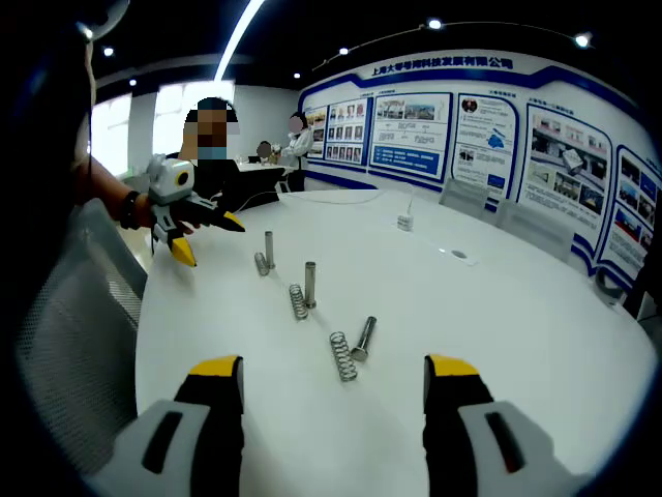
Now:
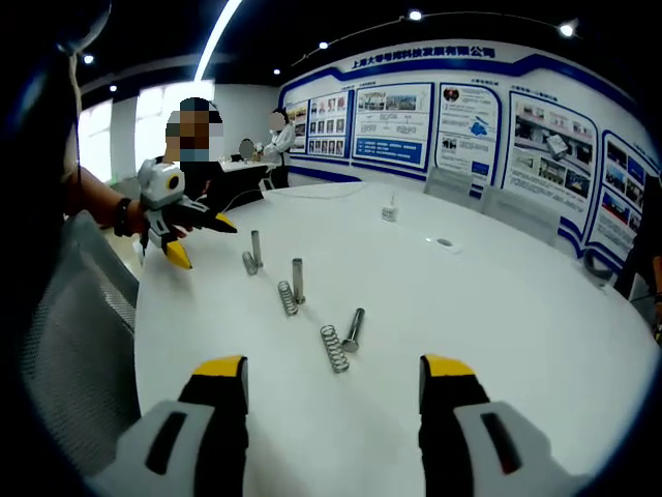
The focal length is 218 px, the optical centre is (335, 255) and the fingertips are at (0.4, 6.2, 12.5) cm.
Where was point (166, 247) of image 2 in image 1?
[171, 243]
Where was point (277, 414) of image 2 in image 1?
[278, 416]
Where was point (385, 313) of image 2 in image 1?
[396, 321]
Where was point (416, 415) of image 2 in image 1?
[420, 416]
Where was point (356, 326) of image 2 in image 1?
[367, 335]
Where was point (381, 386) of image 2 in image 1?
[388, 395]
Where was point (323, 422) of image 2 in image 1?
[326, 430]
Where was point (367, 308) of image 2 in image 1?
[379, 317]
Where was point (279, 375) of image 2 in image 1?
[284, 379]
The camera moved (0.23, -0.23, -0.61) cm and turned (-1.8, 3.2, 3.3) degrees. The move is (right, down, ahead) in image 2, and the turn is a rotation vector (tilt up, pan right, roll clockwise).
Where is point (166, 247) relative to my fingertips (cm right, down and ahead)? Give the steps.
In image 1: (171, 243)
Lens distortion: too large to triangulate
Depth ≈ 22.4 cm
Right of the camera ≈ -22.3 cm
Down from the camera ≈ -0.9 cm
From the fingertips = (right, down, depth) - fingertips = (-22.3, -0.9, 22.4) - (0.4, 6.2, 12.5) = (-22.7, -7.1, 9.9) cm
Between the fingers? no
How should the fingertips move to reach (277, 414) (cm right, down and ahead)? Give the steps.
In image 1: (278, 416)
Lens distortion: too large to triangulate
Depth ≈ 13.6 cm
Right of the camera ≈ -4.6 cm
Down from the camera ≈ 12.8 cm
From the fingertips = (right, down, depth) - fingertips = (-4.6, 12.8, 13.6) - (0.4, 6.2, 12.5) = (-5.0, 6.6, 1.1) cm
Between the fingers? no
